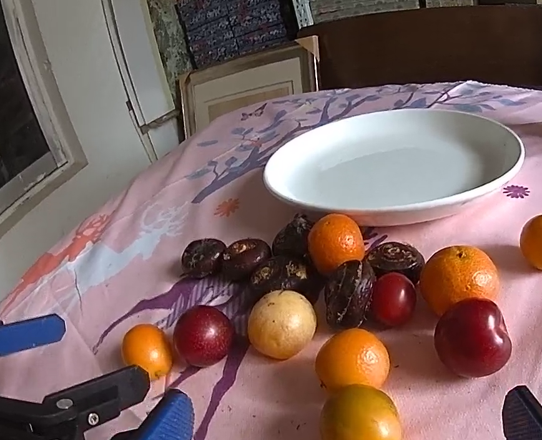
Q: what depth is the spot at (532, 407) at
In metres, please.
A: 0.075 metres
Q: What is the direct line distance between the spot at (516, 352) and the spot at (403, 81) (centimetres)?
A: 121.5 centimetres
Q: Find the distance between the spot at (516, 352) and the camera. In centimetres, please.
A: 16.7 centimetres
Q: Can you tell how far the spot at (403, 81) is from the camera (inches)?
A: 47.4 inches
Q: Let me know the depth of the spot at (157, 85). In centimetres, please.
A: 159.7 centimetres
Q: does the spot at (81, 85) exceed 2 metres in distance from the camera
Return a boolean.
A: False
